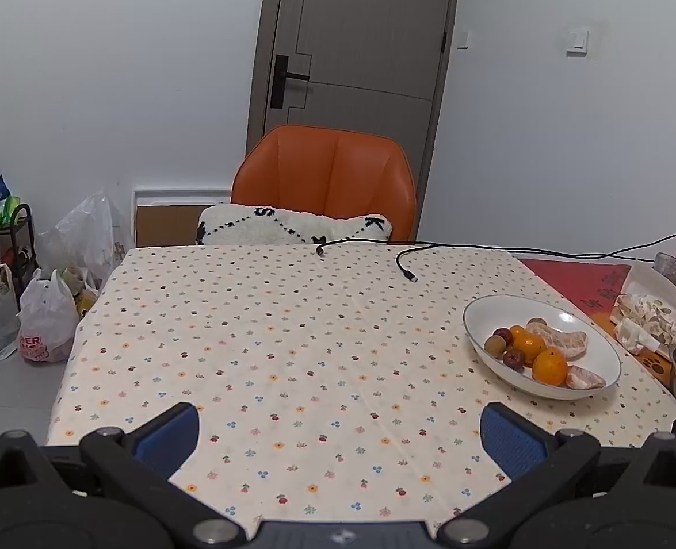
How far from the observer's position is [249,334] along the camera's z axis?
45.0 cm

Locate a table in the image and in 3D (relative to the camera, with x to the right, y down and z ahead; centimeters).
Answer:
(289, 358), at (-4.9, 8.3, 42.1)

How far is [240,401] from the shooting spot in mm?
354

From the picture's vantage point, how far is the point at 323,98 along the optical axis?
5.686ft

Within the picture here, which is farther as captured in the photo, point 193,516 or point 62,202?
point 62,202

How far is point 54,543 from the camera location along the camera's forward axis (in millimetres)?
44

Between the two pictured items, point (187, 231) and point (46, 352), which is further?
point (187, 231)

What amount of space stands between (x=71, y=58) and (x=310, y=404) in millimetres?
1765

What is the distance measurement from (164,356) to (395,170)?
807 mm

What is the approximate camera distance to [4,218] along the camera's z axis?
1352mm

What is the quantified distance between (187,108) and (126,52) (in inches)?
14.68

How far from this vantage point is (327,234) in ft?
3.359

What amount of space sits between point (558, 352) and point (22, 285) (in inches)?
72.88

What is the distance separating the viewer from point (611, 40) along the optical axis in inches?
36.66

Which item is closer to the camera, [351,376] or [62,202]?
[351,376]

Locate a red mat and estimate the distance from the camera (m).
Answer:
[576, 277], 0.762 m

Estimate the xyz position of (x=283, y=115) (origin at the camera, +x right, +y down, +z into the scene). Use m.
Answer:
(-0.230, -0.675, 1.719)

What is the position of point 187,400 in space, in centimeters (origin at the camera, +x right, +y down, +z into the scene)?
(-13.1, 10.7, 34.3)

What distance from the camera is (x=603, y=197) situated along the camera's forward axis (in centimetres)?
104.8
